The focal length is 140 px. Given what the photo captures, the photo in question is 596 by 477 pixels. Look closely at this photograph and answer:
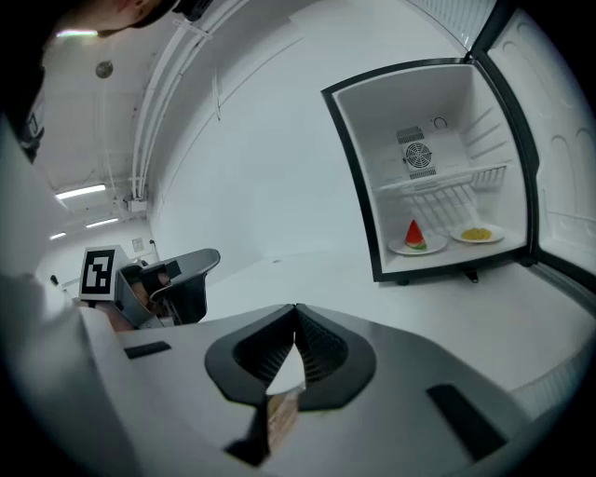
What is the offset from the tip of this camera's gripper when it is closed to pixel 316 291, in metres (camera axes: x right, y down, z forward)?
(0.061, 0.105, 0.284)

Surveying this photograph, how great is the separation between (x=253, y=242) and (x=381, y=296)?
34.67 inches

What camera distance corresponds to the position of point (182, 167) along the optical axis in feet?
4.71

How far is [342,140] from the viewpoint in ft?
0.83

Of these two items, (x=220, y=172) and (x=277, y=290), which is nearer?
(x=277, y=290)

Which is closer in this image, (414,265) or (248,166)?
(414,265)

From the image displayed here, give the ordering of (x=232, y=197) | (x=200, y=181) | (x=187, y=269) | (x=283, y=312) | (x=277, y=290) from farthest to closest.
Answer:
(x=200, y=181)
(x=232, y=197)
(x=277, y=290)
(x=187, y=269)
(x=283, y=312)

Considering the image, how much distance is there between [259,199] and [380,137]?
730 mm

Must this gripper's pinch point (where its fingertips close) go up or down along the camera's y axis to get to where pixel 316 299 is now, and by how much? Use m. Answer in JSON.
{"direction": "down", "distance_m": 0.112}

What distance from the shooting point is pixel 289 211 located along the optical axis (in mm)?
780

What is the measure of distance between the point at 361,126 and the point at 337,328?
556mm

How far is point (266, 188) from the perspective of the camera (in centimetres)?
82.2

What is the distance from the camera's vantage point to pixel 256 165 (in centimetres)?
82.3

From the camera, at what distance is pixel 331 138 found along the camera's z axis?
569 millimetres

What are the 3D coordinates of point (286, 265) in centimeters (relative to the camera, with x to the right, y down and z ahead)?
(-5.6, 14.6, 69.1)

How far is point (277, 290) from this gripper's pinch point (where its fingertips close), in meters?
0.39

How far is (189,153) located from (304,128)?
1.54 meters

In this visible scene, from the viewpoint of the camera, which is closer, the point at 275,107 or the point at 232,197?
the point at 275,107

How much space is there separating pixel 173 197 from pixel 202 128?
4.381 ft

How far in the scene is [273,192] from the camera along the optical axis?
0.80 meters

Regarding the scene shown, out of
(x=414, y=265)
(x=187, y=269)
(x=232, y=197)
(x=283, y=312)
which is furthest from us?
(x=232, y=197)

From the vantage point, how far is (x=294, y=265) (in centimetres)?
65.3

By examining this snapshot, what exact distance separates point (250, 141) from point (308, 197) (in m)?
0.58

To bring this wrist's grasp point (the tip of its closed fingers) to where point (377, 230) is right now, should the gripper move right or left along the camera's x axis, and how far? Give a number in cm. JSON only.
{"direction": "right", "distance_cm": 16.9}

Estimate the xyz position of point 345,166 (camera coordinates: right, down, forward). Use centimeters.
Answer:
(21.2, -31.6, 57.3)

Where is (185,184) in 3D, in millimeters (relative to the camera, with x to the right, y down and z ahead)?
(-1405, -654, 1437)

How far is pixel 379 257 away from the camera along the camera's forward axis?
272mm
